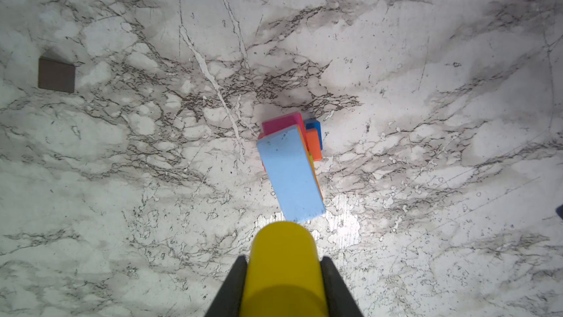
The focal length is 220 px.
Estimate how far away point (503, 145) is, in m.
0.264
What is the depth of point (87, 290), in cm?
30.6
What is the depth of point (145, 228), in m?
0.287
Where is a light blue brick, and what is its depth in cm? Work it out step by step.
Position in the image: (290, 176)
Opposite edges: (275, 132), (308, 219)
Size in the image = sqrt((308 - 275)^2 + (219 - 132)^2) = 93 px
Real size ≈ 6.1 cm
Distance = focal length * real size / size in the image = 220 * 6.1 / 93 = 14.4 cm
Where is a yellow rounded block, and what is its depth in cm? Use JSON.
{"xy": [283, 275], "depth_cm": 7.2}
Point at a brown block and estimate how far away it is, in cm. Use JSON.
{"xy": [56, 75], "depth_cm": 23.9}
